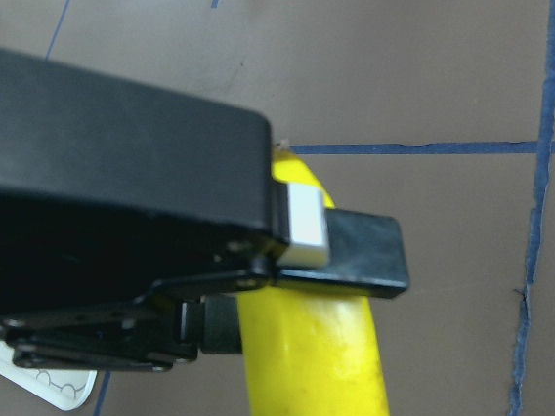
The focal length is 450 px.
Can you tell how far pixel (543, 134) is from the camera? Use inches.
approx. 13.3 inches
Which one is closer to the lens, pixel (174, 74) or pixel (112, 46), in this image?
pixel (174, 74)
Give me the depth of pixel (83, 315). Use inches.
approx. 4.3 inches
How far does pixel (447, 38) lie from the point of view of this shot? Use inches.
approx. 16.0 inches
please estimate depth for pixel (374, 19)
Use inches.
approx. 18.0 inches
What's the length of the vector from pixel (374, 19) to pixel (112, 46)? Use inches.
approx. 17.6 inches
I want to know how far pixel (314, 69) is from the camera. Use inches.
approx. 18.9 inches
